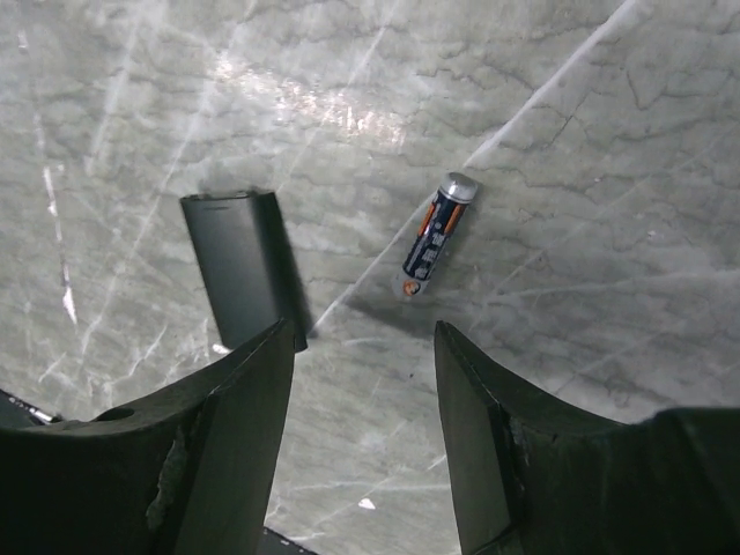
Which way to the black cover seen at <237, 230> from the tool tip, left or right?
left
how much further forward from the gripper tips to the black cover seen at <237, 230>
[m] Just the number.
0.031
